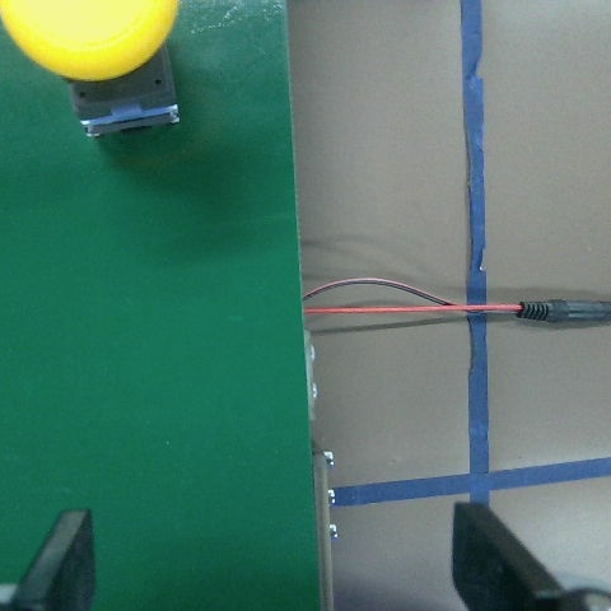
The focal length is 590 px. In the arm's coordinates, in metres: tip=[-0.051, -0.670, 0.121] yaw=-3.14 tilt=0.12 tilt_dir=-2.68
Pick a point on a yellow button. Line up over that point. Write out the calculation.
Yellow button: at (87, 37)
Going straight down, the gripper lands at: (244, 460)
Error right in the image ≈ -0.041 m
Error up in the image ≈ 0.117 m
Image right, in the arm's axes = (cos(yaw), sin(yaw)) = (cos(-3.14), sin(-3.14)) = (-1.000, -0.002)
Image up, in the arm's axes = (-sin(yaw), cos(yaw)) = (0.002, -1.000)
Move = error right × image right + error up × image up = -0.041 × (-1.000, -0.002) + 0.117 × (0.002, -1.000) = (0.041, -0.117) m
Goal = tip + move = (-0.051, -0.670) + (0.041, -0.117) = (-0.010, -0.787) m
Length of the move = √(0.041² + (-0.117)²) = 0.124 m
Already lined up (within 0.02 m)? 0.124 ≥ 0.02, so no
